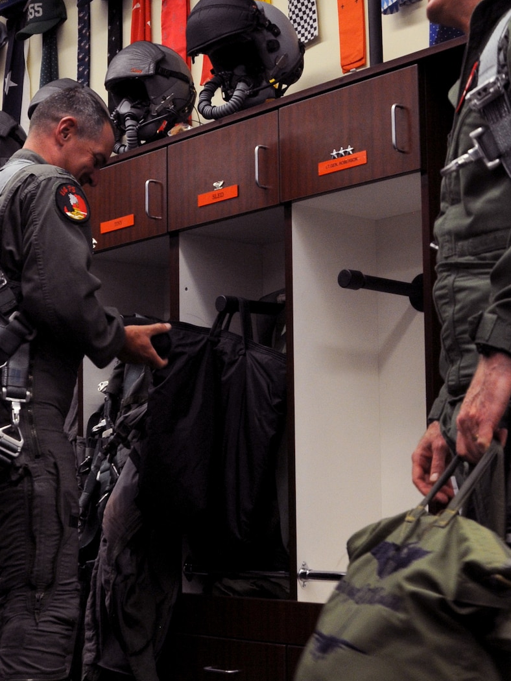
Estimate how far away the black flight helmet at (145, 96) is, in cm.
343.2
